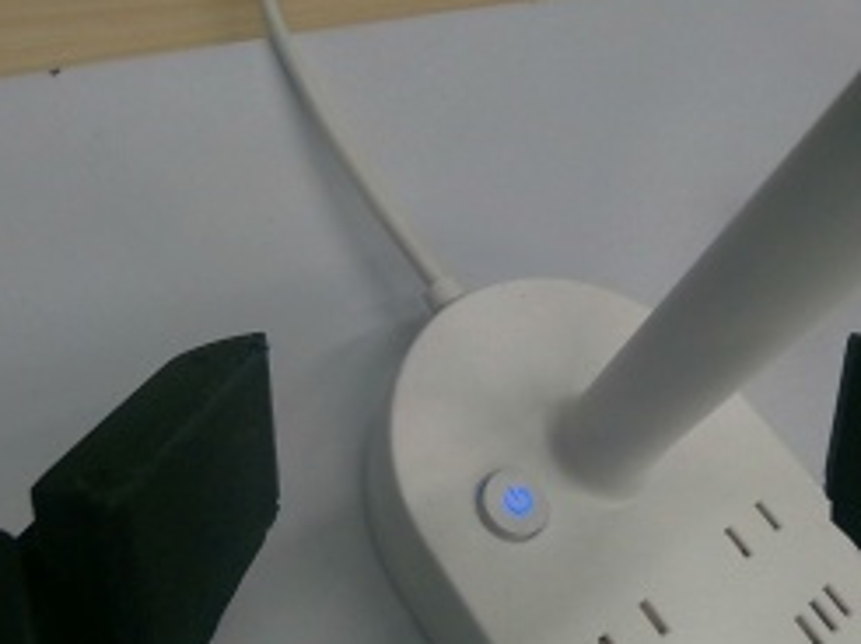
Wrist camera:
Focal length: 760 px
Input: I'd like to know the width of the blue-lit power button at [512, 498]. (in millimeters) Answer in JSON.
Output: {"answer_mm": 15}
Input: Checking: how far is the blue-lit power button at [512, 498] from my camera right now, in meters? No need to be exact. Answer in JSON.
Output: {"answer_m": 0.16}
